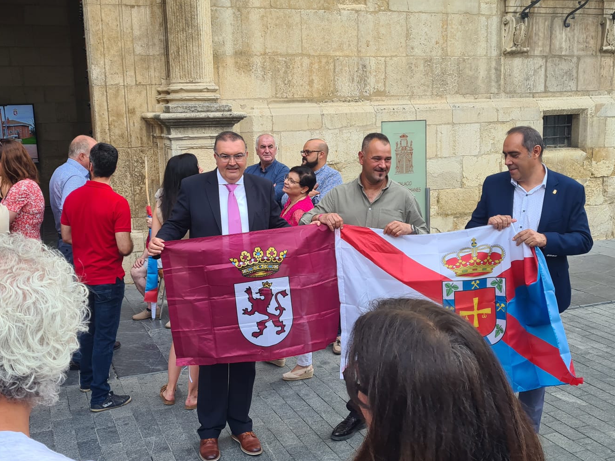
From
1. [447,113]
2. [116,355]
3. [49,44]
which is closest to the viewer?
[116,355]

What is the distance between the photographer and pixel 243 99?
27.3 ft

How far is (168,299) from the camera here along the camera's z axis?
4146 mm

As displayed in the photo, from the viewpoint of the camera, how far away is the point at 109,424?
15.0 ft

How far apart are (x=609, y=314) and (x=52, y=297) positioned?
6.64m

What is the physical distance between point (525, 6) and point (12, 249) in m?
9.58

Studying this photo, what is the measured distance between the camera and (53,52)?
1267 centimetres

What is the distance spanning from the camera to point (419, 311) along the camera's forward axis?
4.69ft

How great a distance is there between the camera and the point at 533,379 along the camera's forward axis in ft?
13.1

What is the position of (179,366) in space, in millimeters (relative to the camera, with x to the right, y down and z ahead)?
(-900, 951, 4559)

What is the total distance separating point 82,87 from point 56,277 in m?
12.4

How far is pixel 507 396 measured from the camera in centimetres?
136

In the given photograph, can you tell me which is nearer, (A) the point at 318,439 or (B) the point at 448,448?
(B) the point at 448,448

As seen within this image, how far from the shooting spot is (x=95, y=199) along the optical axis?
4650 millimetres

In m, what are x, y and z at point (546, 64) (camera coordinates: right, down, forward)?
(3.71, -2.58, 10.01)

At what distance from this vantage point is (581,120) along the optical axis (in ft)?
34.2

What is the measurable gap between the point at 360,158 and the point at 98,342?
2.30 metres

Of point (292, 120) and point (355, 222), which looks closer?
point (355, 222)

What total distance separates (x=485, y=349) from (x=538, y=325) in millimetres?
2842

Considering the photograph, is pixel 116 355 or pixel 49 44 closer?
pixel 116 355

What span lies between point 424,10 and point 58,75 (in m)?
7.51

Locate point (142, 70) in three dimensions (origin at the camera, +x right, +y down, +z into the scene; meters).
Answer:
(-1.98, -1.93, 7.77)

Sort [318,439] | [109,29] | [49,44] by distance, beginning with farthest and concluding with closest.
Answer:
1. [49,44]
2. [109,29]
3. [318,439]
